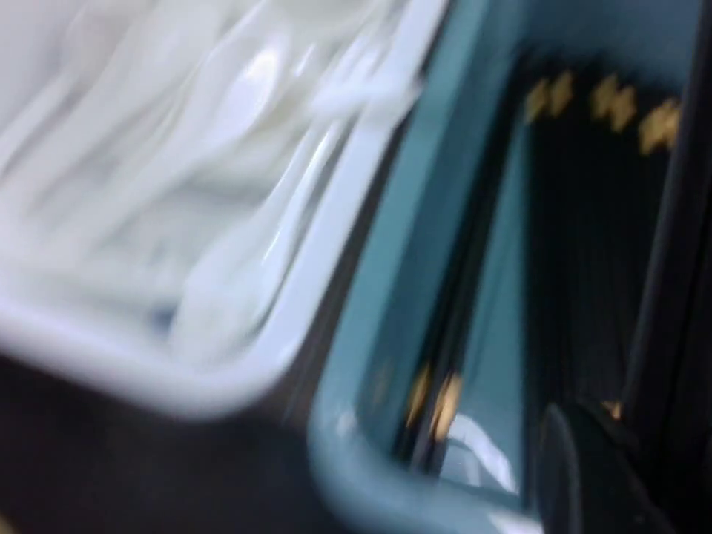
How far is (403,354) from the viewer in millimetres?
321

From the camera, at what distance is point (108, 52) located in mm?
375

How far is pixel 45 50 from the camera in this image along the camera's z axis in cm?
38.2

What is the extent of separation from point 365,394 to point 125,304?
14.7cm

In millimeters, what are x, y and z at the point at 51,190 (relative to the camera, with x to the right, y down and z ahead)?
(-160, -40, 362)

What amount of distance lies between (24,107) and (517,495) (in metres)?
0.33

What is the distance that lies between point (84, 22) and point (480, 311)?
0.27 m

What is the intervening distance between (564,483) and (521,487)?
0.24 meters

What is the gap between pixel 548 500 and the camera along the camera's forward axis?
0.10 meters

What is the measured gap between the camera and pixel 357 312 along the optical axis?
0.848ft

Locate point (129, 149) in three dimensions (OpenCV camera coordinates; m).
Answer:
(-0.121, -0.063, 0.366)

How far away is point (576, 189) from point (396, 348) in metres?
0.15

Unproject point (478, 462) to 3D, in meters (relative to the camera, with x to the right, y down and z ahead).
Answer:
(0.058, 0.092, 0.315)

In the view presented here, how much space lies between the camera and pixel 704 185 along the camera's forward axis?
0.312 feet

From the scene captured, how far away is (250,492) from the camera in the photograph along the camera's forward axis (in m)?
0.32

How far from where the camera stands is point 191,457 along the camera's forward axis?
32.1 cm

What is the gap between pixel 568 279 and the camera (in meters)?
0.35

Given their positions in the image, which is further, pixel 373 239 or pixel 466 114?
pixel 466 114

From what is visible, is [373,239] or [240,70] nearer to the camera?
[373,239]

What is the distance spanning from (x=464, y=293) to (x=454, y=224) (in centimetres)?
3.7
